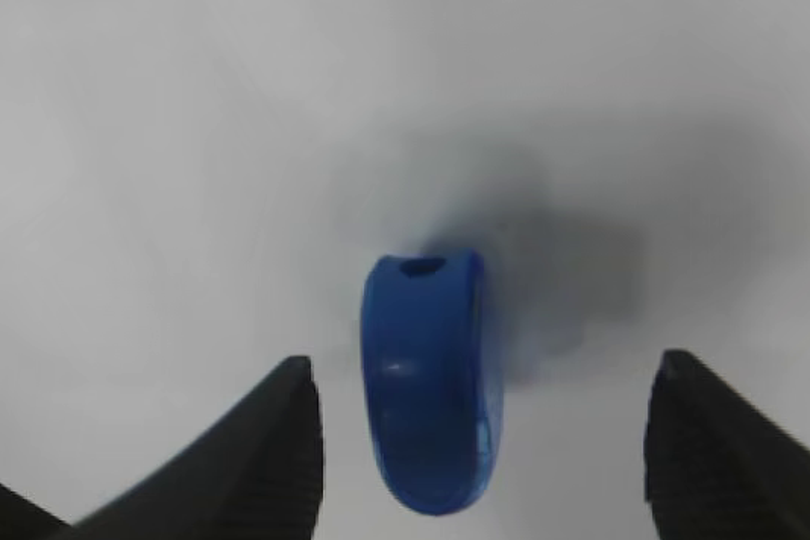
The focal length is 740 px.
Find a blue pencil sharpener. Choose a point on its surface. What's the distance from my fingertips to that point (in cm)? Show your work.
Where the fingertips would meet: pixel (479, 374), depth: about 12.1 cm
Blue pencil sharpener: pixel (428, 378), depth: about 11.6 cm
Forward = object depth - fingertip depth = 11.6 - 12.1 = -0.5 cm
Right of the fingertips: about -0.8 cm
Down from the fingertips: about -0.1 cm
Distance = sqrt(forward^2 + right^2 + down^2) = sqrt((-0.5)^2 + (-0.8)^2 + (-0.1)^2) = 0.9 cm
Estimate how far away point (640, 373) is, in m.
0.153
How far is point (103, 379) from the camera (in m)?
0.161
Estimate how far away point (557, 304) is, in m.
0.148
